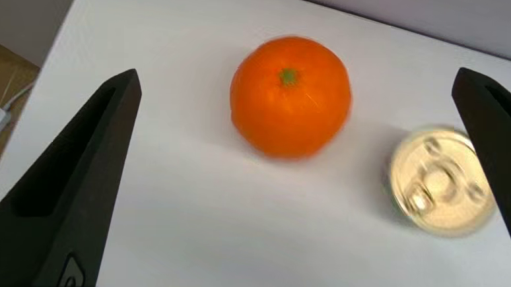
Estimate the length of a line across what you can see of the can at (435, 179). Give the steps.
Real size ≈ 6.6 cm
Edge pixels: (416, 131), (458, 235)
Apparent size = √((458 − 416)² + (235 − 131)²) = 112 px
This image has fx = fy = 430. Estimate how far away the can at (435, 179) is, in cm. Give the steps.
Distance = focal length × real size / apparent size = 430 × 6.6 / 112 = 25.3 cm
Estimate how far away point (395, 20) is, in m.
0.320
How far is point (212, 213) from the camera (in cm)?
29.1
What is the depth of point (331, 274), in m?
0.281
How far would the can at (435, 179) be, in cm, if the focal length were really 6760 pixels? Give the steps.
Distance = focal length × real size / apparent size = 6760 × 6.6 / 112 = 398.4 cm
